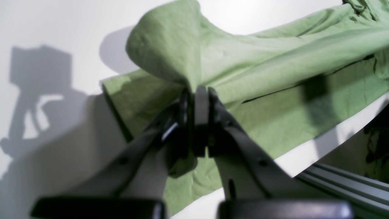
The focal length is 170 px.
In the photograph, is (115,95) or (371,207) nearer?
(115,95)

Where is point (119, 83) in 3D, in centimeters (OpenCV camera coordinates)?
(-7.6, -2.7, 16.2)

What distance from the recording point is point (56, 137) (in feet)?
0.486

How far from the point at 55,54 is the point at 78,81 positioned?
2.9 cm

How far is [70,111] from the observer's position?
5.94 inches

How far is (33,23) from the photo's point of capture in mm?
139

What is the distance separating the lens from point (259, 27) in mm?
227

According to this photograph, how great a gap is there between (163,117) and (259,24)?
211mm

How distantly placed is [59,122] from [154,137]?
12.7 centimetres

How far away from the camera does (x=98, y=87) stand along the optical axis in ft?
0.519

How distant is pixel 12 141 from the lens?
0.137m

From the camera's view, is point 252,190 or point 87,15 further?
point 87,15

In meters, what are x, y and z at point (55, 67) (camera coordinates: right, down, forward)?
(-0.127, -0.039, 0.145)

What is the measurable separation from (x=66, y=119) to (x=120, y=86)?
0.056m

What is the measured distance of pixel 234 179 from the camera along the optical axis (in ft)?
0.244

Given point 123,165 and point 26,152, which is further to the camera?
point 26,152

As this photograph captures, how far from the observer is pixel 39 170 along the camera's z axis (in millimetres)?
145

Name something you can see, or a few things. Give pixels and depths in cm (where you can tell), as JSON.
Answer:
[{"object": "T-shirt", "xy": [243, 60]}, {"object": "aluminium rail", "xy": [349, 185], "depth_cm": 27.9}]
